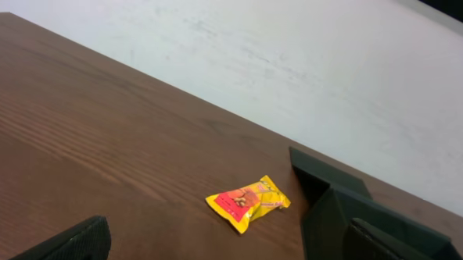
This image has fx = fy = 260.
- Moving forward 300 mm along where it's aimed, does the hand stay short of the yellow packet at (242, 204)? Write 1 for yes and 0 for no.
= 0
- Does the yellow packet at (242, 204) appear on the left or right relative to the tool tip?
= right
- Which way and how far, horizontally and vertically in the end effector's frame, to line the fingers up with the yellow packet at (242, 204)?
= right by 23 mm, down by 145 mm
